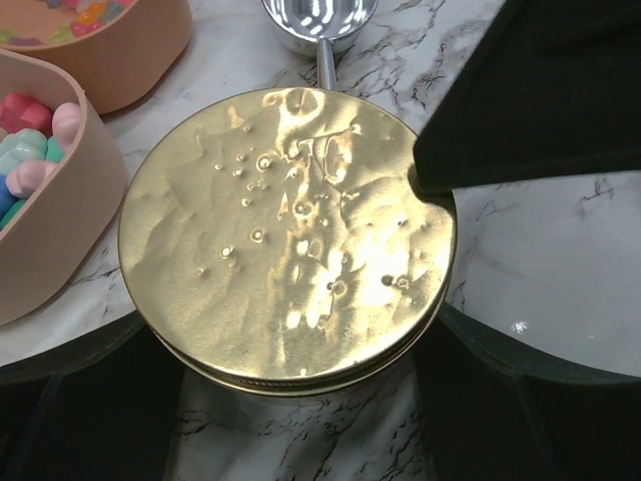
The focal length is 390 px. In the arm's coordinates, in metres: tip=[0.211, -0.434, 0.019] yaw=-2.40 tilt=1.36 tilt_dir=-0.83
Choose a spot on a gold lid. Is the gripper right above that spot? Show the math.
Gold lid: pixel (285, 261)
Where the gripper would land: (306, 294)
Error right in the image ≈ -0.003 m
Error up in the image ≈ -0.015 m, after correcting for the viewing angle (in raw pixels, the point is above the landing spot)
Image right, in the arm's axes = (cos(yaw), sin(yaw)) = (cos(-2.40), sin(-2.40)) = (-0.737, -0.675)
Image up, in the arm's axes = (-sin(yaw), cos(yaw)) = (0.675, -0.737)
Move = error right × image right + error up × image up = -0.003 × (-0.737, -0.675) + (-0.015) × (0.675, -0.737) = (-0.008, 0.013) m
Target = tip + move = (0.211, -0.434) + (-0.008, 0.013) = (0.203, -0.421) m
Distance to move = √((-0.008)² + 0.013²) = 0.015 m
Lined up (within 0.02 m)? 0.015 < 0.02, so yes
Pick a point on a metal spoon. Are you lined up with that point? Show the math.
Metal spoon: pixel (322, 29)
Where the gripper would land: (306, 294)
Error right in the image ≈ 0.005 m
Error up in the image ≈ 0.138 m
Image right, in the arm's axes = (cos(yaw), sin(yaw)) = (cos(-2.40), sin(-2.40)) = (-0.737, -0.675)
Image up, in the arm's axes = (-sin(yaw), cos(yaw)) = (0.675, -0.737)
Move = error right × image right + error up × image up = 0.005 × (-0.737, -0.675) + 0.138 × (0.675, -0.737) = (0.089, -0.105) m
Target = tip + move = (0.211, -0.434) + (0.089, -0.105) = (0.300, -0.539) m
Distance to move = √(0.089² + (-0.105)²) = 0.138 m
Lined up (within 0.02 m)? 0.138 ≥ 0.02, so no
